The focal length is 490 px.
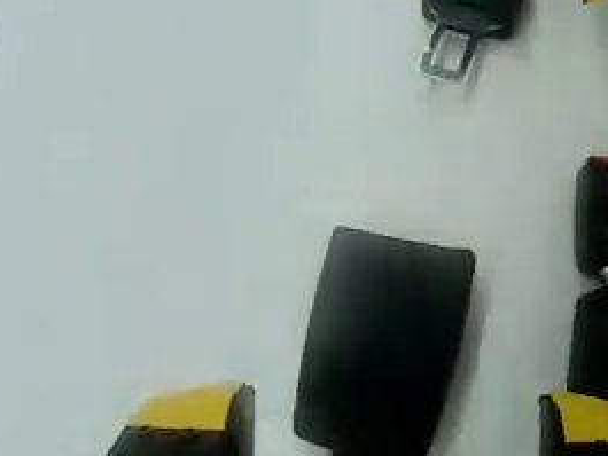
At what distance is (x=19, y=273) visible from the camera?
0.220 m

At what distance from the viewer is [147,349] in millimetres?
194

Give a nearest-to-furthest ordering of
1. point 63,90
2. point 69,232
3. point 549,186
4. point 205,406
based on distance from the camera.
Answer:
point 205,406 → point 549,186 → point 69,232 → point 63,90

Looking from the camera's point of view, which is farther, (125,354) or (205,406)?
(125,354)

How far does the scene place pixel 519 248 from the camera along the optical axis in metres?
0.182

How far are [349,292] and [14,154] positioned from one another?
0.216m

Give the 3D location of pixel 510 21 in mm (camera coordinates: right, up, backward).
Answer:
(102, 102, -211)

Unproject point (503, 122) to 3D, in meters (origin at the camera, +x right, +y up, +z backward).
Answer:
(0.090, 0.047, -0.204)

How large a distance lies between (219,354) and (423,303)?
0.084 metres

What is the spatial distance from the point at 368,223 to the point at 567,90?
11.9 cm

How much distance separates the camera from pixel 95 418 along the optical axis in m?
0.186

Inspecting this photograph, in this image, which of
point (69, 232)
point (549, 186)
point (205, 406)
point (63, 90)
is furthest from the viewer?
point (63, 90)

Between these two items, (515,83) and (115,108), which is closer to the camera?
(515,83)

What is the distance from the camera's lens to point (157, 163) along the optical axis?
228 mm

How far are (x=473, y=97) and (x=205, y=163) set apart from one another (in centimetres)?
13.0

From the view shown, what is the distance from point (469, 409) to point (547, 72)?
0.164 m

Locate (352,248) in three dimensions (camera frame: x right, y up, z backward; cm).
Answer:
(1.7, -0.7, -16.9)

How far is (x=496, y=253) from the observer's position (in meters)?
0.184

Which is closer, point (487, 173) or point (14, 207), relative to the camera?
point (487, 173)

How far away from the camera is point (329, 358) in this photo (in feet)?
0.520

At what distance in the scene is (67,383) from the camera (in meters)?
0.194

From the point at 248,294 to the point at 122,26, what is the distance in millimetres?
194

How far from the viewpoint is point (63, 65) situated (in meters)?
0.272
